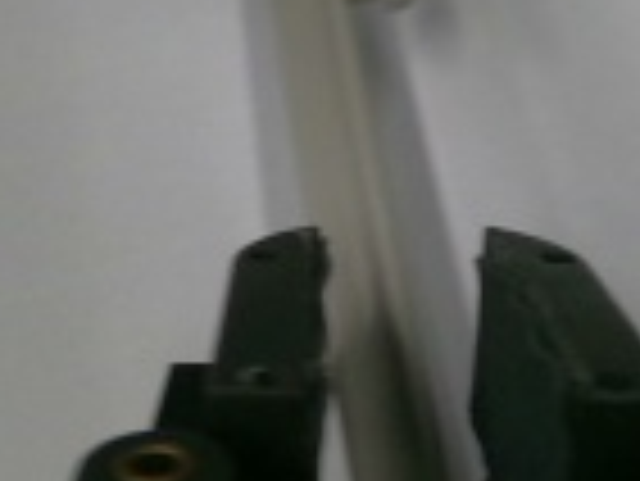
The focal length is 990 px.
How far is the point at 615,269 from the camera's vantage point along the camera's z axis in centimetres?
11.4

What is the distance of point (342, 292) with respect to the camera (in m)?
0.117

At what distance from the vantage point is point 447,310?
0.117 meters

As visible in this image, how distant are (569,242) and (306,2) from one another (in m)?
0.054

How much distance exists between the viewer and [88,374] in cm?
14.3

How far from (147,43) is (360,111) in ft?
0.176

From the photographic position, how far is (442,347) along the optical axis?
0.114 metres

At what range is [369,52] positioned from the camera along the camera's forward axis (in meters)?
0.142

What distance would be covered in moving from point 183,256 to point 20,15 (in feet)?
0.197

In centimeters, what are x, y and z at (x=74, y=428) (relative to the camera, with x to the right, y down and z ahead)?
(-3.5, 2.7, 14.2)

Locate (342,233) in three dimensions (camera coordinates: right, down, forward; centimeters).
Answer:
(0.3, -0.1, 12.0)

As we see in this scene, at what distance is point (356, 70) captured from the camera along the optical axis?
0.134 m

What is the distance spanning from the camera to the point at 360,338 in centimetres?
11.3

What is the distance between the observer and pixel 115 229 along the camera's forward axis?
155mm

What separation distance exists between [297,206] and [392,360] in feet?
0.096

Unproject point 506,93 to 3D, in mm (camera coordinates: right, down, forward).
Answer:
(25, -20, 133)
